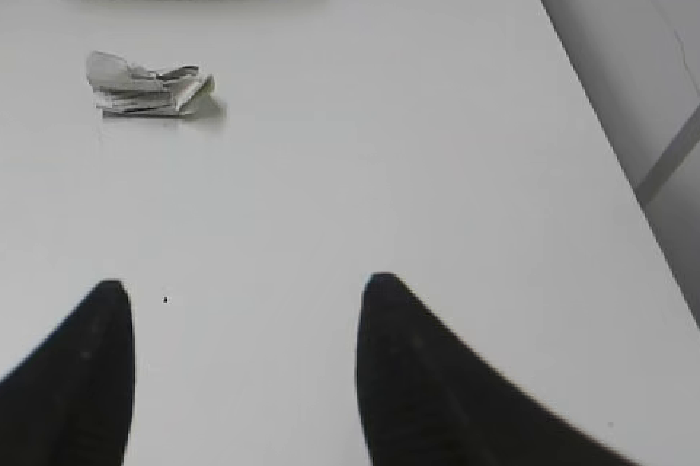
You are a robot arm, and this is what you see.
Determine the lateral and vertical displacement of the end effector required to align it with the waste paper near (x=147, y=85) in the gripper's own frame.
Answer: 0.057 meters to the left / 0.050 meters down
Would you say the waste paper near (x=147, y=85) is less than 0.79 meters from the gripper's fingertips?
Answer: Yes
